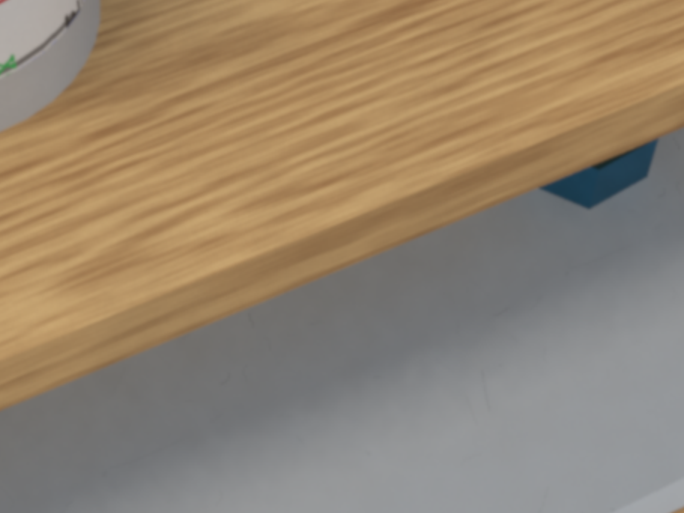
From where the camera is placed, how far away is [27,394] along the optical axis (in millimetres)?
322

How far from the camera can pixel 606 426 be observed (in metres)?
0.391

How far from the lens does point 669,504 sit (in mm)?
328

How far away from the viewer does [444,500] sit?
1.248 ft

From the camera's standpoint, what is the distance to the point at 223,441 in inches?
15.24

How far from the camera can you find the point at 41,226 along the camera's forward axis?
324mm

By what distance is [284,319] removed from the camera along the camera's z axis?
40.4 centimetres

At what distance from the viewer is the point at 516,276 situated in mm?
412

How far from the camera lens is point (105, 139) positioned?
1.099ft
